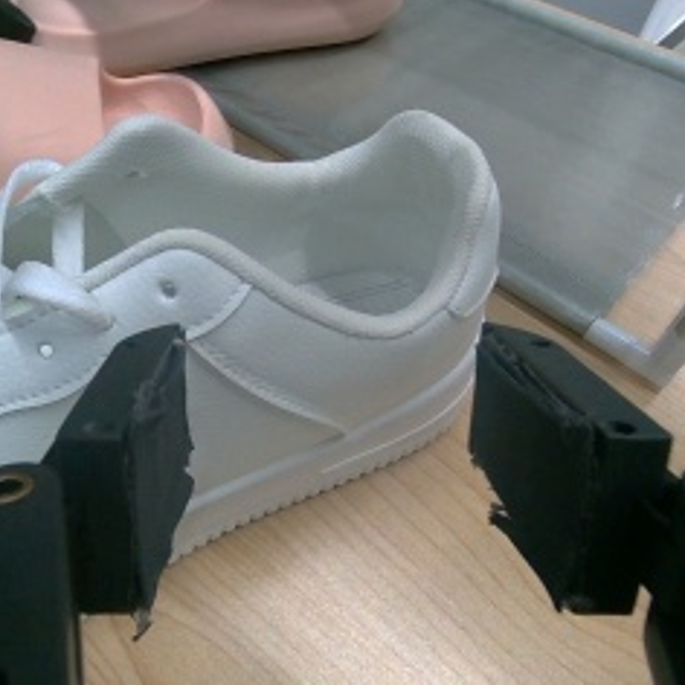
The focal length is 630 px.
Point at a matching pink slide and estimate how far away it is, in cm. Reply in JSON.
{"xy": [149, 27], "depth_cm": 36.3}
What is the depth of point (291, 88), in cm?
37.4
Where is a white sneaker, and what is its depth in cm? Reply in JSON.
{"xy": [314, 262], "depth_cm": 23.2}
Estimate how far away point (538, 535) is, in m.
0.08
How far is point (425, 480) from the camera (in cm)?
21.8
